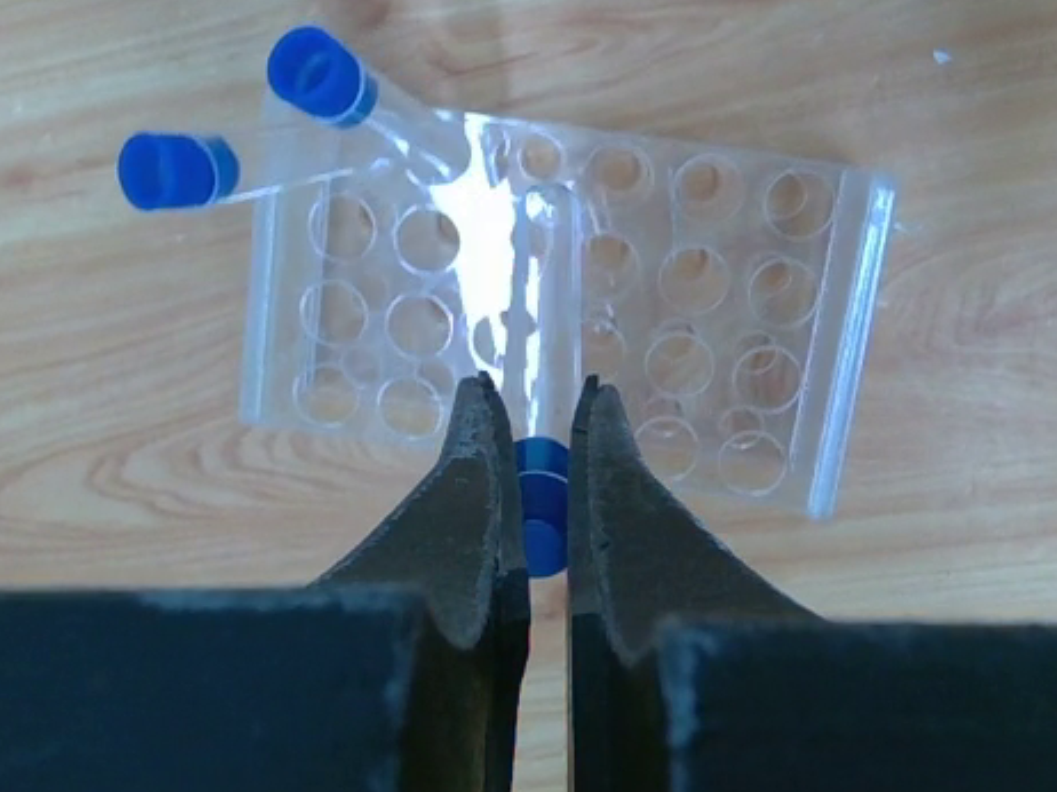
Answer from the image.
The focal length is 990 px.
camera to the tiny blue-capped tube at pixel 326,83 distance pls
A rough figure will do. 156 millimetres
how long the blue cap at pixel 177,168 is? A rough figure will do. 19 millimetres
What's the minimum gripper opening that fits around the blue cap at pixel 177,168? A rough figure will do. 12 millimetres
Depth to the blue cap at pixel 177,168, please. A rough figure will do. 158 millimetres
